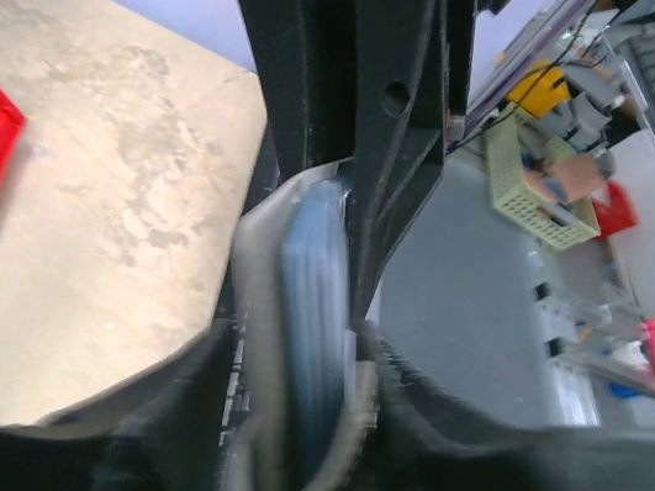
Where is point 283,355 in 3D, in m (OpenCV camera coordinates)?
(-0.011, 0.028, 0.120)

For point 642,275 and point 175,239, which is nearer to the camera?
point 175,239

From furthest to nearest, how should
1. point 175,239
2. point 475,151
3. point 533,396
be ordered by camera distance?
point 475,151, point 533,396, point 175,239

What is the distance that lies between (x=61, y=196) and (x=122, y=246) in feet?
0.286

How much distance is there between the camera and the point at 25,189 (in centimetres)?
51.0

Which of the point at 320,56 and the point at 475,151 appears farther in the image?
the point at 475,151

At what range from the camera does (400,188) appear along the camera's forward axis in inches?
6.51

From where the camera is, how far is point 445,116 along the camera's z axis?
17.2cm

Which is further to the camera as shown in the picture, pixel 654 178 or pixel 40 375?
pixel 654 178

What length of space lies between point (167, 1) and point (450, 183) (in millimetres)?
597

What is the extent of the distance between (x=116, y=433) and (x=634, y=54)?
768 millimetres

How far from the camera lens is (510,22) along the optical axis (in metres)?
0.779

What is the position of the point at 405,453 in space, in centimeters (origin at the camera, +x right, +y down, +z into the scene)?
(0.9, 2.5, 5.6)

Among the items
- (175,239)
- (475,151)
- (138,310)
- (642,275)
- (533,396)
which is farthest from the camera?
(642,275)

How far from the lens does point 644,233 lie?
293.1 centimetres

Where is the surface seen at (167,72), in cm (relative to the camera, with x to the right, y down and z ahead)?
(-24.4, -26.3, 72.6)

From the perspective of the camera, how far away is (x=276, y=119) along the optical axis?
15.0 cm

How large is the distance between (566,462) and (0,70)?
72.4cm

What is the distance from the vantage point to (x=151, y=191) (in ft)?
1.934

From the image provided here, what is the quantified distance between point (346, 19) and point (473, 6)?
0.147 feet

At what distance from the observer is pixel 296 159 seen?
153mm

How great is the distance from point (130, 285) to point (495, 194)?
0.725 m

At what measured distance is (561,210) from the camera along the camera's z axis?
91.6 centimetres
